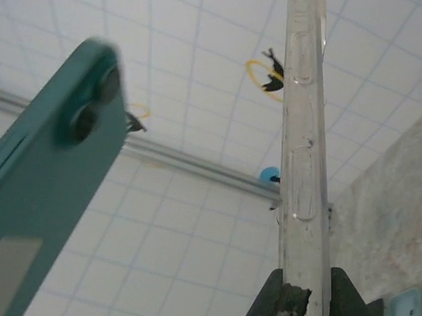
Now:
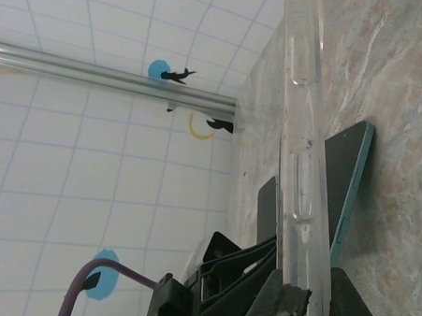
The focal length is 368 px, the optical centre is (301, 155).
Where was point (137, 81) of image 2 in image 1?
[248, 181]
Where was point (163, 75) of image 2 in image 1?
[272, 178]
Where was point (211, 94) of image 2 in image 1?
hidden
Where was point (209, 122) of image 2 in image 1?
hidden
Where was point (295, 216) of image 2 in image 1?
moved
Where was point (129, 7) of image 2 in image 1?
[261, 127]
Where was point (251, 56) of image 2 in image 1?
[353, 171]
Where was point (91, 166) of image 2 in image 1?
[202, 254]
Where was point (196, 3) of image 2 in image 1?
hidden
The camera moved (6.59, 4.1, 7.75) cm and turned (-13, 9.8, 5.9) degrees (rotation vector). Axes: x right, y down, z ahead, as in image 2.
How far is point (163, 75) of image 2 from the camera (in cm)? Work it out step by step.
In image 1: (272, 178)
Lens distortion: small
With the camera's turn undone = (272, 178) rotated by (13, -9.8, -5.9) degrees = (205, 100)
Shift in x = 205 - 163 = 42 px
Pixels from centre = 205 - 301 = -96 px
Depth = (focal length * move right - pixels from centre * move ahead) / shift = (368 * 6.59 - (-96) * 7.75) / 42 = (2425.12 - (-744)) / 42 = 3169.12 / 42 = 75.5 cm
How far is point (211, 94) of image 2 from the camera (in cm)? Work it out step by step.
In image 1: hidden, so can't triangulate
Estimated depth ≈ 81.1 cm
